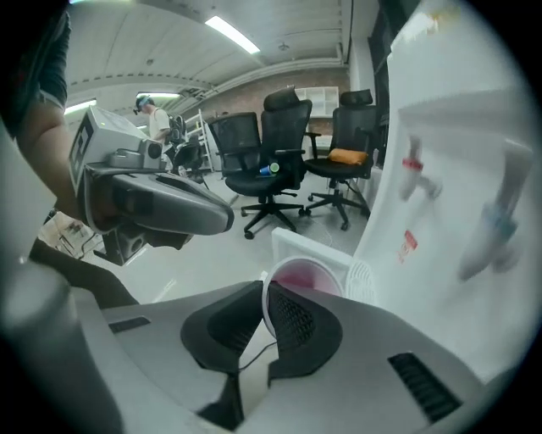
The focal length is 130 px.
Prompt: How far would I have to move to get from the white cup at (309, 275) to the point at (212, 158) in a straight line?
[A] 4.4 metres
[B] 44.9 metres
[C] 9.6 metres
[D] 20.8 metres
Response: A

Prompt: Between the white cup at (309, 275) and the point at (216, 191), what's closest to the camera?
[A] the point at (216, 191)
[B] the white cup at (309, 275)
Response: B

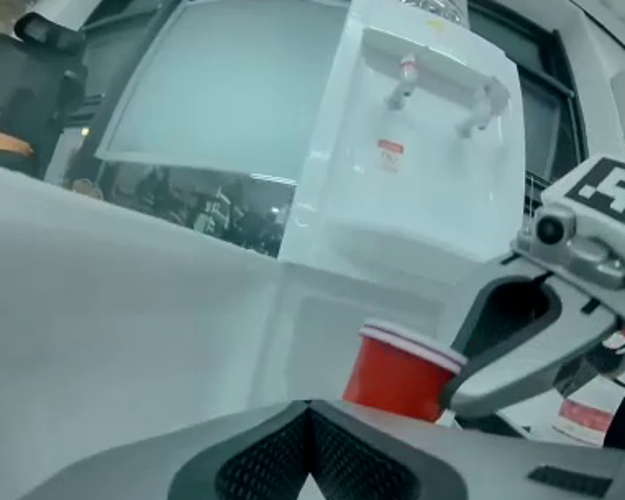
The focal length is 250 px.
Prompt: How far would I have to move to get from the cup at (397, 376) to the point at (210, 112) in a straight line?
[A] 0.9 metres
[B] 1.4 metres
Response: B

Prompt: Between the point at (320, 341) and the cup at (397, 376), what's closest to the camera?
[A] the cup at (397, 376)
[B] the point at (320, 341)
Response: A

